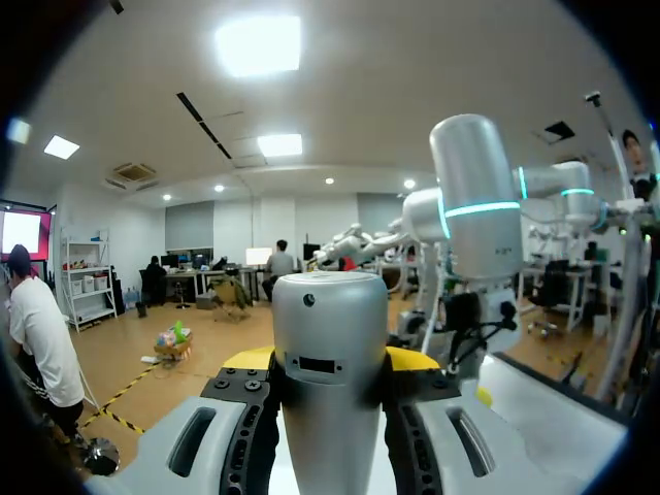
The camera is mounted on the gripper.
I'd like the distance from the camera to pixel column 370, row 193. In m, please. No need to be exact. Digits only.
Answer: 4.9
I'd like the distance from the camera to pixel column 354, row 153. In m, please. No need to be exact. Digits only.
Answer: 3.2
I'd like the distance from the camera to pixel column 376, row 182. In m, please. No need to be exact. Digits only.
Answer: 4.5
I'd like the distance from the camera to pixel column 151, row 271. In m, please. No need to be exact. Digits only.
Answer: 3.6
I'd like the distance from the camera to pixel column 372, row 102. In m, please. No need to be exact. Digits only.
Answer: 1.9
I'd like the distance from the camera to pixel column 451, row 114. In m, please. No need to be exact. Digits only.
Answer: 2.0
